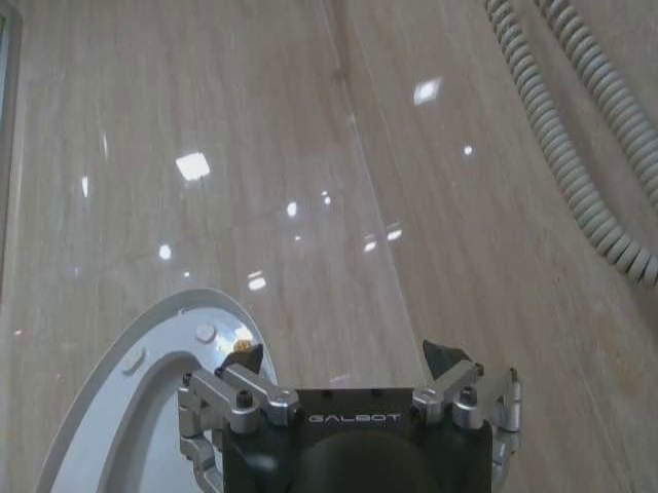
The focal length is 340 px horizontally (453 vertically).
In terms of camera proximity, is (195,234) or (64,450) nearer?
(64,450)

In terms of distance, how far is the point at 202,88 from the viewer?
1.02 metres

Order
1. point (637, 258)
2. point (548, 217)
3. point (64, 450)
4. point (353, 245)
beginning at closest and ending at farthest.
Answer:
1. point (637, 258)
2. point (548, 217)
3. point (64, 450)
4. point (353, 245)

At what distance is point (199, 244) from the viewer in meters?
0.83

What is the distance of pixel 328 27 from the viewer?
3.506 ft

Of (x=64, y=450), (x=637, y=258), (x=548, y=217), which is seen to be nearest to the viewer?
(x=637, y=258)

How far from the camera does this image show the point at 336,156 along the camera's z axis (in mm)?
909

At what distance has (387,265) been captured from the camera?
0.79m

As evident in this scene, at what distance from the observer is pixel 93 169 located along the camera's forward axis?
3.084 ft

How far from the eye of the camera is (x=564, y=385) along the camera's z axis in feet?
1.03

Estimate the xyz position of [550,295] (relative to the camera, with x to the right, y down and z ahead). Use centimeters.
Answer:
(20.4, 3.0, 30.8)

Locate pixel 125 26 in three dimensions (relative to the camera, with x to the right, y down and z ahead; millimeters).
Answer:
(-698, -579, 1132)

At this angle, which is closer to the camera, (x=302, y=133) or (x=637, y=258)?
(x=637, y=258)

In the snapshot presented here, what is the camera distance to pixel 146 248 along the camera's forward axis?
83.2cm

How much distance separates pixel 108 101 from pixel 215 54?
34.2 cm

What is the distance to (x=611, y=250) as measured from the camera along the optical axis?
0.19m

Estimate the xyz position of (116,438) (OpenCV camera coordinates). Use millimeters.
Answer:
(-356, 232, 552)

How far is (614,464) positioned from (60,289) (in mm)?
1035

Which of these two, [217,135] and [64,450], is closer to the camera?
[64,450]

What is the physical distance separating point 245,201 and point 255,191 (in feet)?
0.11

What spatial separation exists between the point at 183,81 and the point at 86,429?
78.4 cm

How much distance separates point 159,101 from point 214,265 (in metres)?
0.48

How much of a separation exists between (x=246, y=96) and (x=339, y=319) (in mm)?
601
